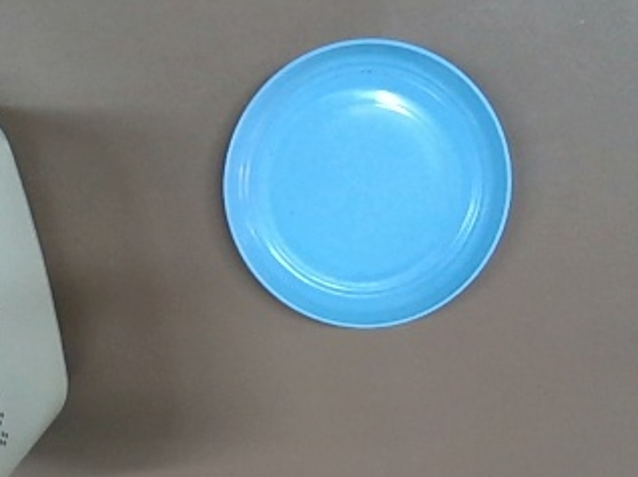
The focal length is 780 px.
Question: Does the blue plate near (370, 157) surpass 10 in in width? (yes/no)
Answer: No.

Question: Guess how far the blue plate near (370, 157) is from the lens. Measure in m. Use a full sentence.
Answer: The depth of the blue plate near (370, 157) is 0.543 m.

